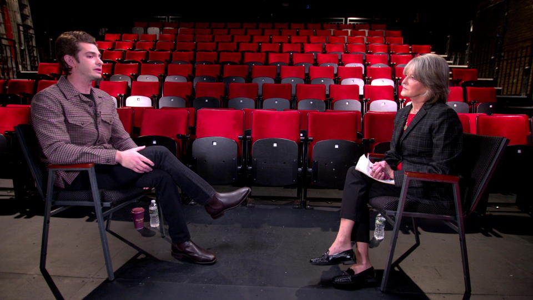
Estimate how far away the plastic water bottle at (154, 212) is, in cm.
200.0
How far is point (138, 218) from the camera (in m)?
1.945
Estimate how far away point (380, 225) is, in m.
1.925
